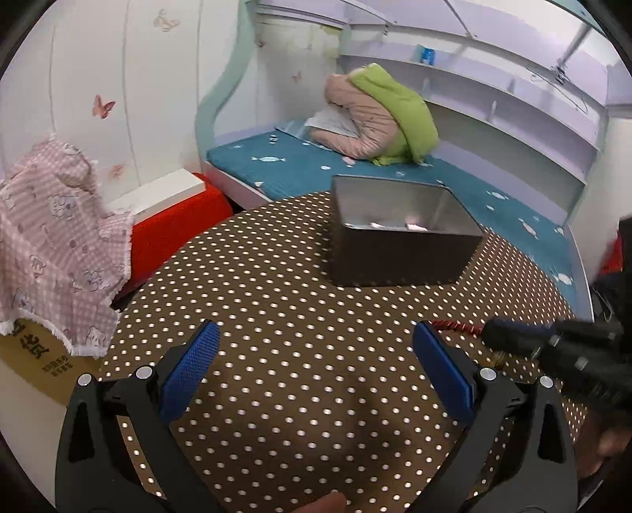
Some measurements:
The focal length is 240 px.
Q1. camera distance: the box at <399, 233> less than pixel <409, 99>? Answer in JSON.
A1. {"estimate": true}

